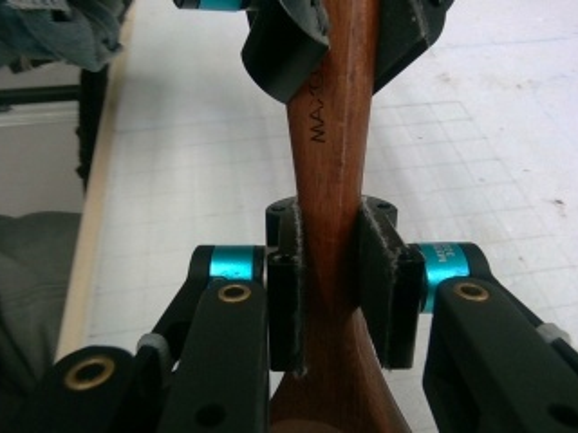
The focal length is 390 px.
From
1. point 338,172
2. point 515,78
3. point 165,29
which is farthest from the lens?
point 165,29

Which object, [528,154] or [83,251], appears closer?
[83,251]

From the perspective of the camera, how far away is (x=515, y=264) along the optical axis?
0.201m

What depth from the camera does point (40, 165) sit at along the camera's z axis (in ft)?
3.748

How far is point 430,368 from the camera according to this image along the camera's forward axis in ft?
0.233

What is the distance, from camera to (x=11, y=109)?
4.236ft

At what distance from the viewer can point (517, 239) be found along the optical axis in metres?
0.210

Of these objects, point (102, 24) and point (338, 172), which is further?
point (102, 24)

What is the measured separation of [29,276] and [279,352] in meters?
0.260

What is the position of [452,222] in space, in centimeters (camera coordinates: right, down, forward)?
(9.0, 0.3, 21.6)

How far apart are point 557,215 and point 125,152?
25.9 centimetres

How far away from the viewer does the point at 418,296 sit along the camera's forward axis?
0.236 feet

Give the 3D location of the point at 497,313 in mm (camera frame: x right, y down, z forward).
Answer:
(32, 15, 61)

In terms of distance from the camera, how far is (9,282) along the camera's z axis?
0.265 m

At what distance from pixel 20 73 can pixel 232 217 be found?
1560 millimetres

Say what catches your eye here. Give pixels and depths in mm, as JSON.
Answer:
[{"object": "spoon", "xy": [329, 163], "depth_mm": 83}]

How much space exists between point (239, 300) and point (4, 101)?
156.9 cm

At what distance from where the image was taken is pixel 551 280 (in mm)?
195
